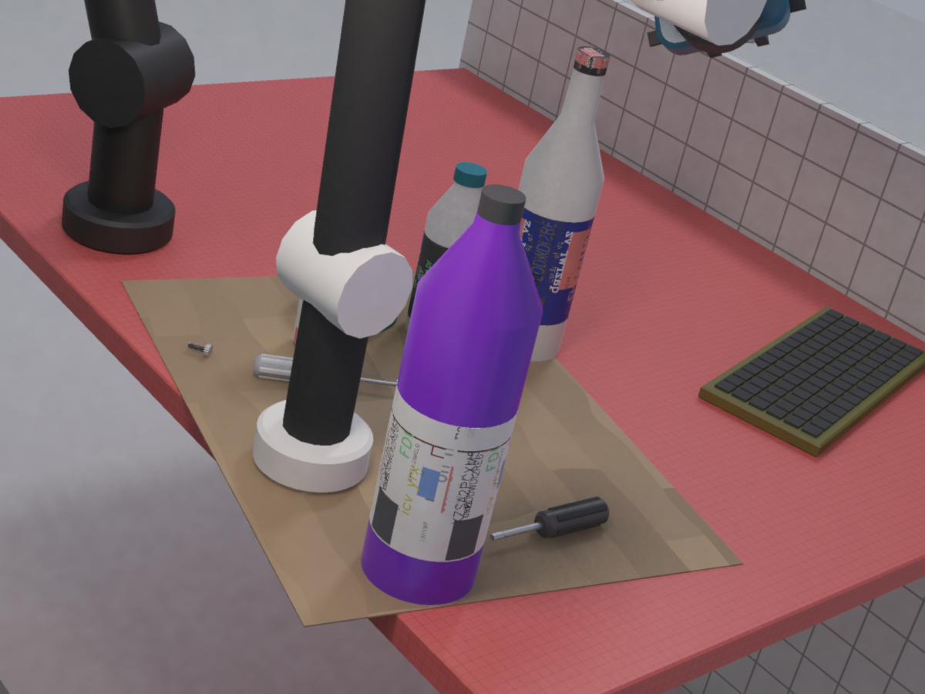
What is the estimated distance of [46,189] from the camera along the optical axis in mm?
1593

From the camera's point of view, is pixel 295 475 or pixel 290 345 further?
pixel 290 345

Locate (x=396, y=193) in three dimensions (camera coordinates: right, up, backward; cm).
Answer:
(-7.7, 17.8, -176.8)

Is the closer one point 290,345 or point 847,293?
point 290,345

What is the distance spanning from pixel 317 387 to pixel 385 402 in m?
0.18

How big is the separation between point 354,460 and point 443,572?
14.6cm

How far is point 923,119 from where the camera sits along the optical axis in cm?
475.5

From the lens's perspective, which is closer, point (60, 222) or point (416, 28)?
point (416, 28)

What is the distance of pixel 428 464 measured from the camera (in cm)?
105.3

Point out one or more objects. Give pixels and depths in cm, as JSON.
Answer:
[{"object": "bottle", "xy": [454, 409], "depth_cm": 103.0}]

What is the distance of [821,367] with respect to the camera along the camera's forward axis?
155.1 centimetres

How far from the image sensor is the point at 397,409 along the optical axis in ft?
3.48

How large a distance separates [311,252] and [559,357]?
42.2 cm

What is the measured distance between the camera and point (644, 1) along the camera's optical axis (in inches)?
44.36

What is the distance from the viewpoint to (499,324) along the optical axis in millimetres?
1002

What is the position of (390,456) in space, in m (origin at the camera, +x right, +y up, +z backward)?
(-0.051, -0.077, -1.076)

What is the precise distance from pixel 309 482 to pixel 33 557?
996 mm

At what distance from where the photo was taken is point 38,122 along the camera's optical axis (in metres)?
1.74
